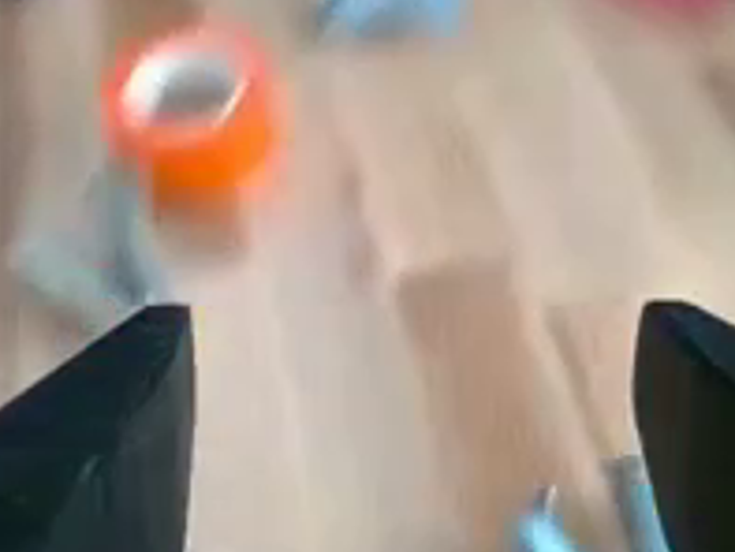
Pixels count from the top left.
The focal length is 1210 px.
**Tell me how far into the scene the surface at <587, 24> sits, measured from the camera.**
around 0.473 meters

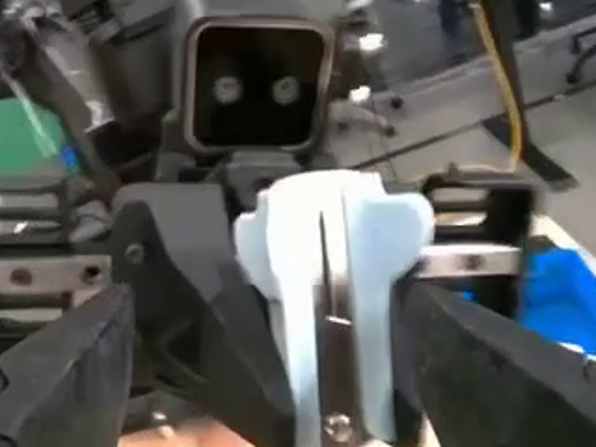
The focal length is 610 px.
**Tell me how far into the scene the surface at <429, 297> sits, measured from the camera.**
around 0.101 meters

